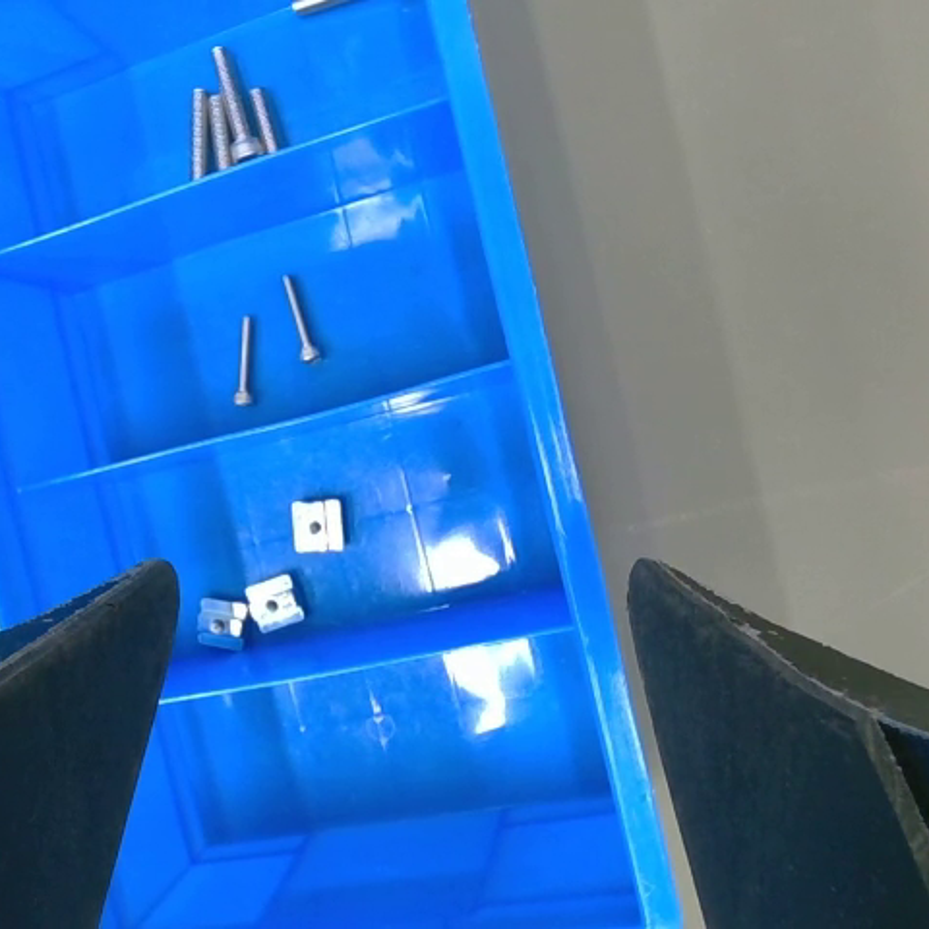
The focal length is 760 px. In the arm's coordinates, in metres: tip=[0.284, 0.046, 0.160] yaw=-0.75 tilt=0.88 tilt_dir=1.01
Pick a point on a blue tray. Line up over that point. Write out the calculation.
Blue tray: pixel (417, 755)
Spot straight below the gripper: (490, 520)
Error right in the picture ≈ -0.030 m
Error up in the picture ≈ -0.094 m
Picture right, in the arm's axes = (cos(yaw), sin(yaw)) = (cos(-0.75), sin(-0.75)) = (0.732, -0.682)
Picture up, in the arm's axes = (-sin(yaw), cos(yaw)) = (0.682, 0.732)
Move = error right × picture right + error up × picture up = -0.030 × (0.732, -0.682) + (-0.094) × (0.682, 0.732) = (-0.086, -0.048) m
Goal = tip + move = (0.284, 0.046) + (-0.086, -0.048) = (0.198, -0.002) m
Length of the move = √((-0.086)² + (-0.048)²) = 0.098 m
Lined up already (within 0.02 m)? 0.098 ≥ 0.02, so no
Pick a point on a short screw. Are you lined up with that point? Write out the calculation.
Short screw: pixel (246, 333)
Spot straight below the gripper: (490, 520)
Error right in the picture ≈ -0.097 m
Error up in the picture ≈ 0.073 m
Picture right, in the arm's axes = (cos(yaw), sin(yaw)) = (cos(-0.75), sin(-0.75)) = (0.732, -0.682)
Picture up, in the arm's axes = (-sin(yaw), cos(yaw)) = (0.682, 0.732)
Move = error right × picture right + error up × picture up = -0.097 × (0.732, -0.682) + 0.073 × (0.682, 0.732) = (-0.021, 0.120) m
Goal = tip + move = (0.284, 0.046) + (-0.021, 0.120) = (0.263, 0.166) m
Length of the move = √((-0.021)² + 0.120²) = 0.122 m
Lined up (within 0.02 m)? 0.122 ≥ 0.02, so no
